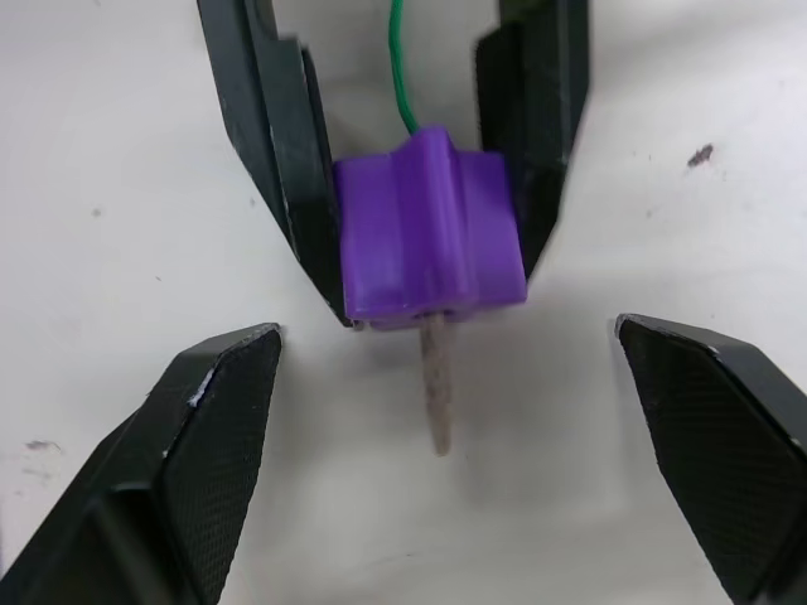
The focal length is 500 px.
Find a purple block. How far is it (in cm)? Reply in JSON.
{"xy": [430, 236], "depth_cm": 7.9}
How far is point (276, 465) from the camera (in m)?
0.100
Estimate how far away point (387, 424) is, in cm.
10.1
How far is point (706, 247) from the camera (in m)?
0.108
